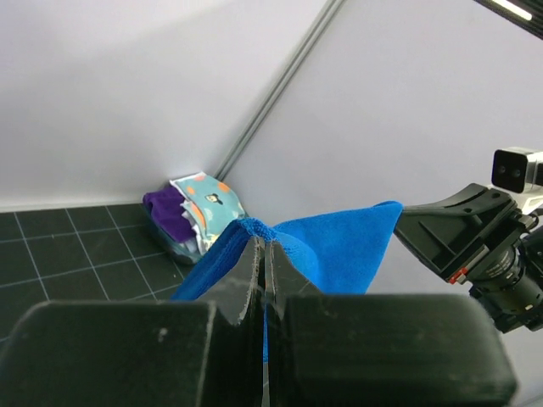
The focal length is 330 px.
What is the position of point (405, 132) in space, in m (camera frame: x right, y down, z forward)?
(0.337, -0.185, 0.843)

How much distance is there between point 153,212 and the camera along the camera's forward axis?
880 mm

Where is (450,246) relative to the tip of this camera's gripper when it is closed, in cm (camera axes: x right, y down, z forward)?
(17.8, 2.2, 17.5)

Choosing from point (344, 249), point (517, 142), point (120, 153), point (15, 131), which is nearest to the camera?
point (344, 249)

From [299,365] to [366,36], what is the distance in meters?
1.00

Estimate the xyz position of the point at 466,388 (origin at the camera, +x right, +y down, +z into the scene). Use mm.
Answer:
(17, 16, 29)

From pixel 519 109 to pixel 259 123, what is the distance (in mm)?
696

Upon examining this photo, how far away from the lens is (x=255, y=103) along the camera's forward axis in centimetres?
105.3

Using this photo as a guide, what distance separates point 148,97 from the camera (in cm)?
79.0

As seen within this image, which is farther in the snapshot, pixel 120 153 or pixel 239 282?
pixel 120 153

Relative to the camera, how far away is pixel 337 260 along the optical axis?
24.3 cm

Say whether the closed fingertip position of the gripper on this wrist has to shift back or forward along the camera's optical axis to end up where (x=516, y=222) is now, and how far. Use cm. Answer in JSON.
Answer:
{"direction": "forward", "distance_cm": 16.3}

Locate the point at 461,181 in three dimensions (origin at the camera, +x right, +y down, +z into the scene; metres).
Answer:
(0.446, -0.055, 0.781)

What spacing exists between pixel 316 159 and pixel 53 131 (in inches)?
26.21

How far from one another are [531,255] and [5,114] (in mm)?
856

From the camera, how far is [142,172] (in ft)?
3.16

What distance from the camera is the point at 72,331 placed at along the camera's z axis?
32 millimetres

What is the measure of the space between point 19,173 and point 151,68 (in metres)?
0.37

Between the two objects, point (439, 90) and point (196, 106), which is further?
point (196, 106)

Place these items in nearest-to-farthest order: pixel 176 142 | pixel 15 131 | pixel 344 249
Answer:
pixel 344 249
pixel 15 131
pixel 176 142

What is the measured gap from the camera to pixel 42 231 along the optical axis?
76.3 centimetres

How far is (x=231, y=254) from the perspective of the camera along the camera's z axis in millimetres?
164

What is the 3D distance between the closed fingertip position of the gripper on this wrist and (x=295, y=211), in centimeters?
90.8

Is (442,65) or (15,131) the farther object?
(442,65)

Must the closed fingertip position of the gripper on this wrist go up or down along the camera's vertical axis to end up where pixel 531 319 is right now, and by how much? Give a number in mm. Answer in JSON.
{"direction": "down", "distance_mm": 110}

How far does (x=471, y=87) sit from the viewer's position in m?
0.75

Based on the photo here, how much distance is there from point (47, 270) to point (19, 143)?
10.64 inches
